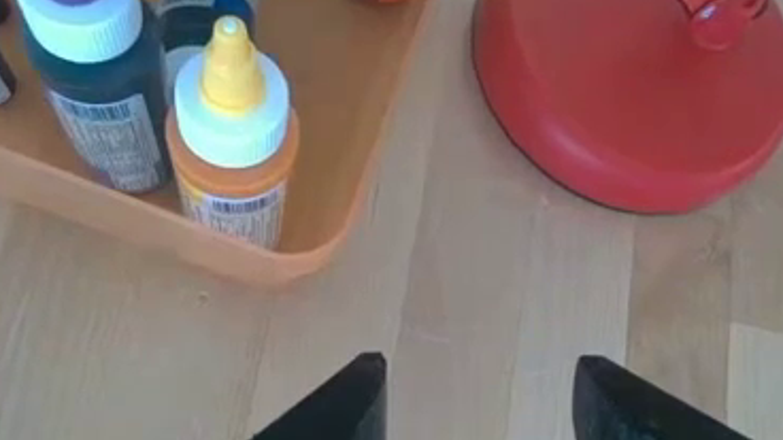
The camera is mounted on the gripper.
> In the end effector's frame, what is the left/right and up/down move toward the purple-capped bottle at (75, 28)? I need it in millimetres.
Move the gripper 92 mm to the left and 55 mm up.
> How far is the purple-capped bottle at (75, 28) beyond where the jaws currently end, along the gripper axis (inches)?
3.1 in ahead.
